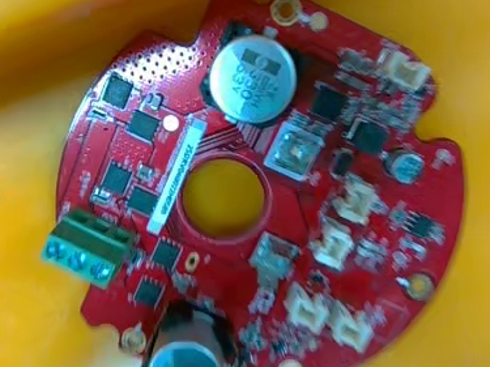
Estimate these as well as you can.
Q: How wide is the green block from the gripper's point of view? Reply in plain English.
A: To grasp the green block, the gripper must open about 16 mm.
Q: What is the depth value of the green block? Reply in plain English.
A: Looking through the camera, the green block is about 107 mm away.
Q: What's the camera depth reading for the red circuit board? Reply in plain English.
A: The distance from the camera to the red circuit board is 108 mm.
